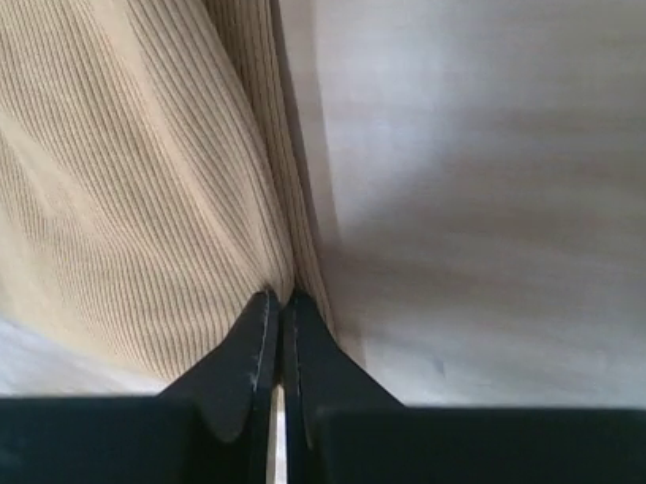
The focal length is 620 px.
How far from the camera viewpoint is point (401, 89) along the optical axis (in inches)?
4.39

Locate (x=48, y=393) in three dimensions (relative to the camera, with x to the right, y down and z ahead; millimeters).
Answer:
(-124, 68, 274)

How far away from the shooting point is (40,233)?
183 millimetres

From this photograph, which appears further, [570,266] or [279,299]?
[279,299]

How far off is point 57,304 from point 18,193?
3.6 cm

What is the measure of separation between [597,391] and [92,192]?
124 millimetres

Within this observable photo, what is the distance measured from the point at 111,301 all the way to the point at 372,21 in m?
0.110

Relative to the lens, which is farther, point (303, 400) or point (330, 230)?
point (330, 230)

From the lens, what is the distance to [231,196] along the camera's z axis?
0.443 ft

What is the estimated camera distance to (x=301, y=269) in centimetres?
14.1

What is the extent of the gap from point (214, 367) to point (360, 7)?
6.6 cm

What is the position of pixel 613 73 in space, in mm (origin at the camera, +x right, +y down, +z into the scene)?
(42, -25, 92)

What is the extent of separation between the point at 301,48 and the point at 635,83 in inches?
2.30

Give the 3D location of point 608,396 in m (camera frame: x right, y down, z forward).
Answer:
(0.053, 0.029, 0.118)

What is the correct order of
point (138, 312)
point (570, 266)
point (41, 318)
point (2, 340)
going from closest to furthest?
point (570, 266), point (138, 312), point (41, 318), point (2, 340)

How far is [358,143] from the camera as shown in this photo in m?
0.122

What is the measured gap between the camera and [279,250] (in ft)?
0.445

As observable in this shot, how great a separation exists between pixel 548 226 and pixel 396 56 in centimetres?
4.0

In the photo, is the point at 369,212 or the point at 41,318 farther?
the point at 41,318

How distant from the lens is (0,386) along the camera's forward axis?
30.5cm

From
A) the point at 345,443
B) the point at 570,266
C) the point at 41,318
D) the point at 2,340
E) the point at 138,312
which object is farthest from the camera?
the point at 2,340

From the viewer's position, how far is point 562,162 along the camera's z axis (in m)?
0.102

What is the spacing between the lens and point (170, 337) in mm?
166
